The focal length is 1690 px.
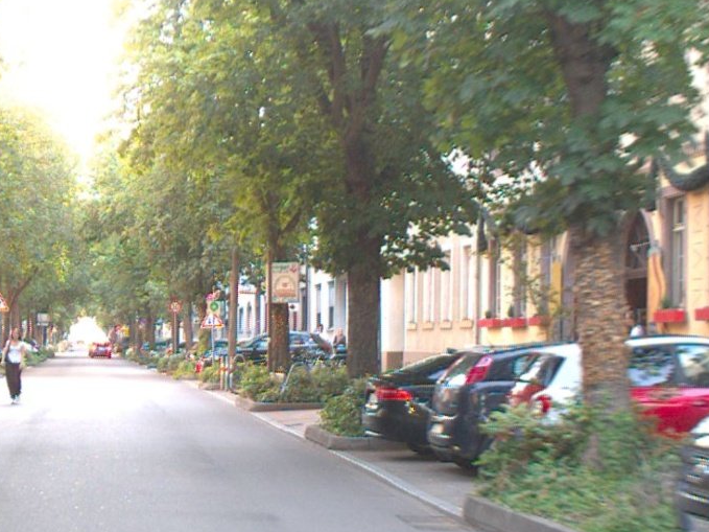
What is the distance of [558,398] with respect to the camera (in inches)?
625

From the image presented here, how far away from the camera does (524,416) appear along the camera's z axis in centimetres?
1555

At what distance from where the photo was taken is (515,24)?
15163 millimetres

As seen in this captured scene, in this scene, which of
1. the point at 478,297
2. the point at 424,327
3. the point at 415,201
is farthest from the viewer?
the point at 424,327

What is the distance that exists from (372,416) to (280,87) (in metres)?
7.58

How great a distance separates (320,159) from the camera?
25512 millimetres

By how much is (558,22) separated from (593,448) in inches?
141

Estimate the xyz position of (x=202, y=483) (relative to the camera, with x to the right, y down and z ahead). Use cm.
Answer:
(-173, 237, 1918)

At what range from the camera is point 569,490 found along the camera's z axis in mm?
14458

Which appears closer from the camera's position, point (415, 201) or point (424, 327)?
point (415, 201)

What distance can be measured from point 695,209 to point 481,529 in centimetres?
1449

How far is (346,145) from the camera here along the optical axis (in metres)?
24.7

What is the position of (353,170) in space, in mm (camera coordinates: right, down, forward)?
(-30, -1350, 25413)

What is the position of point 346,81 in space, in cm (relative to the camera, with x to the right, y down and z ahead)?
(-13, -236, 2300)

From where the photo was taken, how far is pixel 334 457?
2359cm

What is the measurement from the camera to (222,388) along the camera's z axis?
46.1m

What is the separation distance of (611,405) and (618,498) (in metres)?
0.98

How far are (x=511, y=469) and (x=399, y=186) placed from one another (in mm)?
9579

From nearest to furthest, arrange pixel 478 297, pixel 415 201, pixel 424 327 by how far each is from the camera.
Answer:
pixel 415 201 → pixel 478 297 → pixel 424 327

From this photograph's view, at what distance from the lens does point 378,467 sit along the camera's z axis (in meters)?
21.5

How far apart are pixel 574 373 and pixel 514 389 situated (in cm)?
249

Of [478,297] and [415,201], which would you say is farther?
[478,297]
